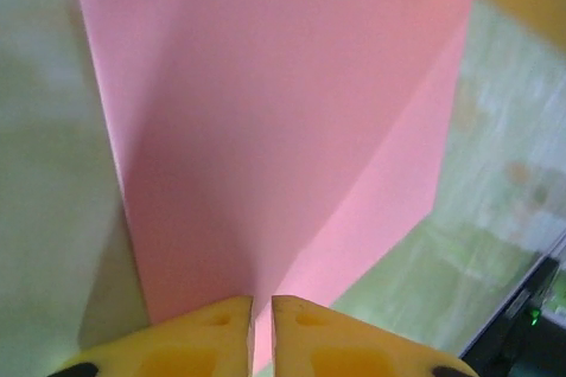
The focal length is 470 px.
Operator: Please find the distance between the pink paper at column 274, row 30 and the gripper's fingertips.
Robot: 5.3 centimetres
